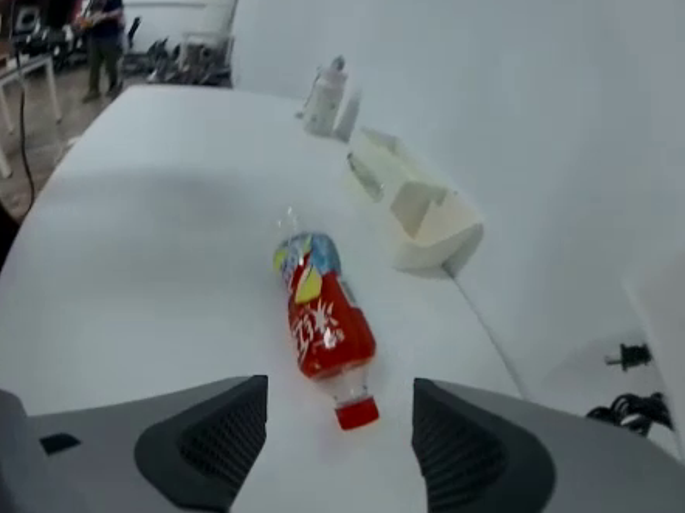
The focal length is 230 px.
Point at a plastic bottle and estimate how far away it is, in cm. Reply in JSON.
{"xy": [330, 329], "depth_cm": 17.0}
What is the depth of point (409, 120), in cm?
40.4
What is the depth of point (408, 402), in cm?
19.9
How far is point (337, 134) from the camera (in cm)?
58.7
